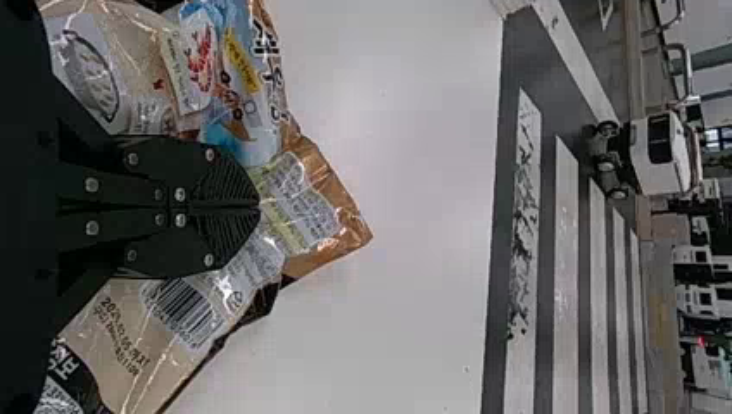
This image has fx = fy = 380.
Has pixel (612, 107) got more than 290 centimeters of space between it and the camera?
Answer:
Yes
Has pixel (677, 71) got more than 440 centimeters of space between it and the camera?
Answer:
Yes
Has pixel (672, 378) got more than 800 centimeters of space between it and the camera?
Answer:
No
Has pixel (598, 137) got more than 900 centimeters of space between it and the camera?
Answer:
No
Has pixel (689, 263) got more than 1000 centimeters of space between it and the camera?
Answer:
No
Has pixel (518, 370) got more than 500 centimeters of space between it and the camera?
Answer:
No
